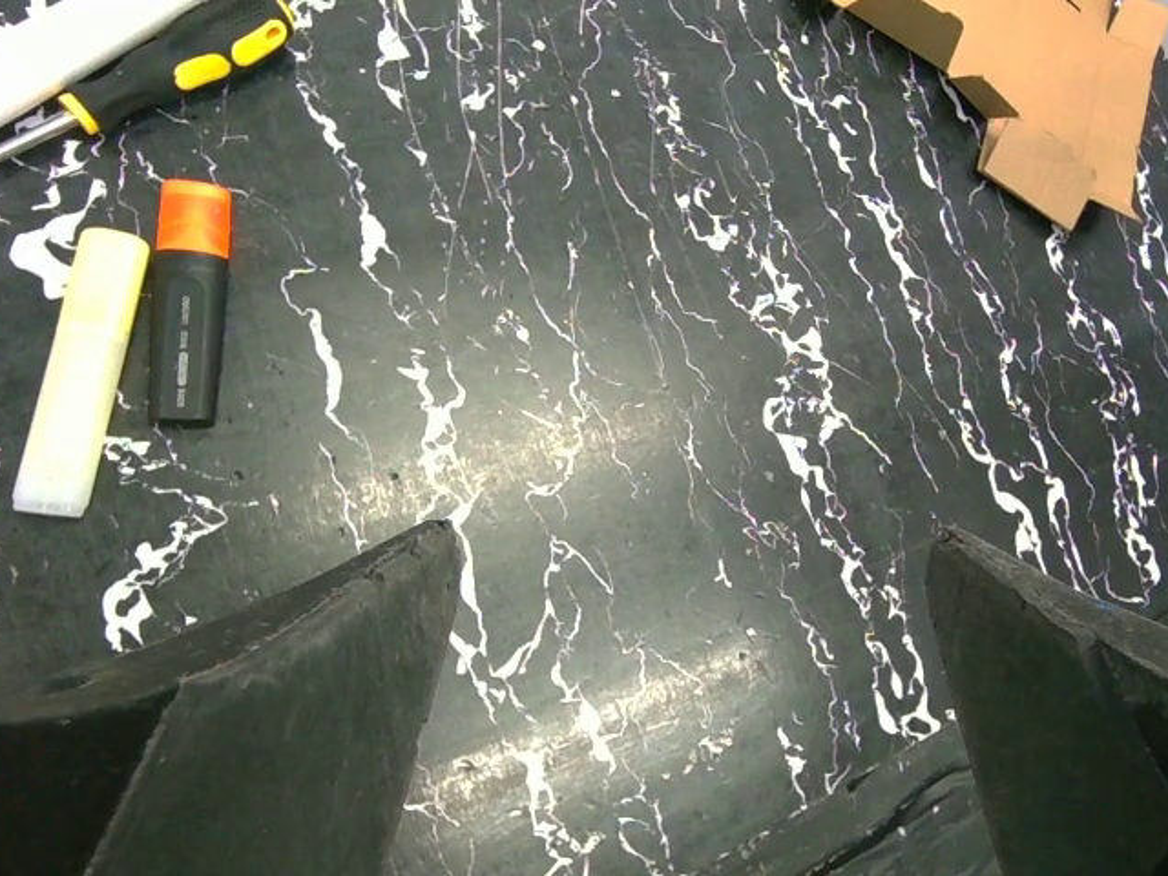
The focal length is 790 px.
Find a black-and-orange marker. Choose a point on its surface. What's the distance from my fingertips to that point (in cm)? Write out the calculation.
Where the fingertips would meet: at (690, 539), depth ≈ 14.9 cm
Black-and-orange marker: at (187, 265), depth ≈ 33.3 cm
Ahead = object depth - fingertip depth = 33.3 - 14.9 = 18.4 cm
Right of the fingertips ≈ -21.7 cm
Down from the fingertips ≈ -9.4 cm
Distance = sqrt(ahead^2 + right^2 + down^2) = sqrt(18.4^2 + (-21.7)^2 + (-9.4)^2) = 30.0 cm
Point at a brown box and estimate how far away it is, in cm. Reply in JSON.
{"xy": [1048, 62], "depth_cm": 62.4}
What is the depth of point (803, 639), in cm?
43.7
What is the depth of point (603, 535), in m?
0.402
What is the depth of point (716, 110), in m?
0.486
